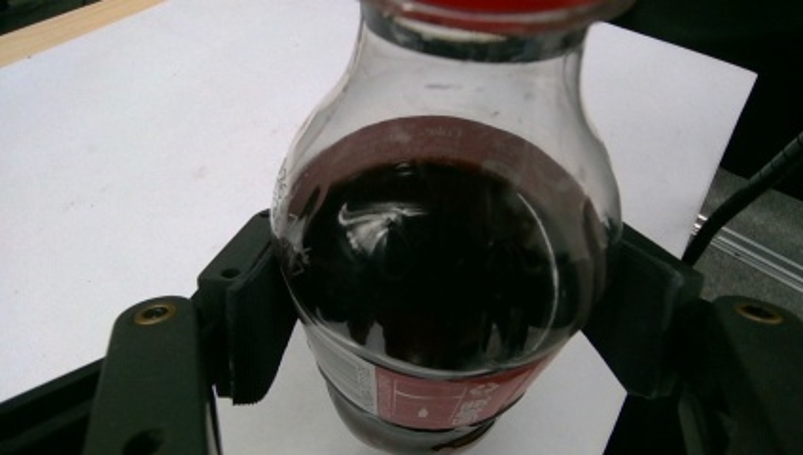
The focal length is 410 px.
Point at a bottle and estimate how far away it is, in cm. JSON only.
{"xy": [447, 222], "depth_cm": 6.8}
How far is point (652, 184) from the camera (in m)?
0.284
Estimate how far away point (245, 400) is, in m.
0.081
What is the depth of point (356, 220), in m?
0.071
